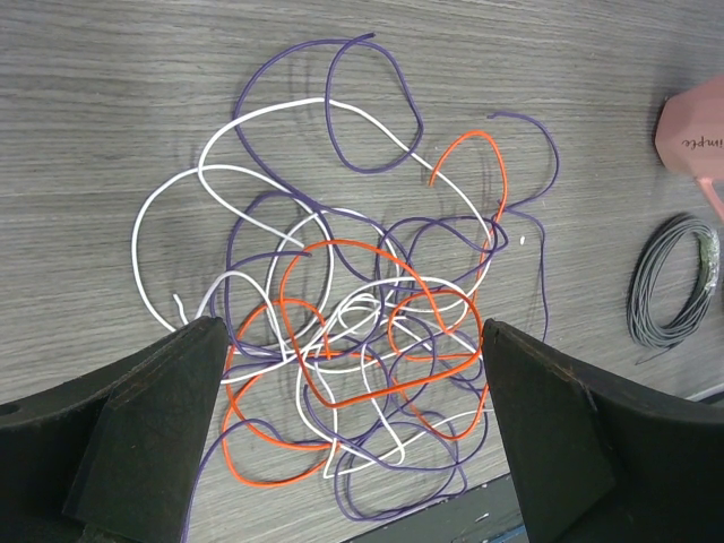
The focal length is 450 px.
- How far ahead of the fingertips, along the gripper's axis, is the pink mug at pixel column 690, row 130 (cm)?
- 19.4 centimetres
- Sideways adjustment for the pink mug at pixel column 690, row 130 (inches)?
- 9.3 inches right
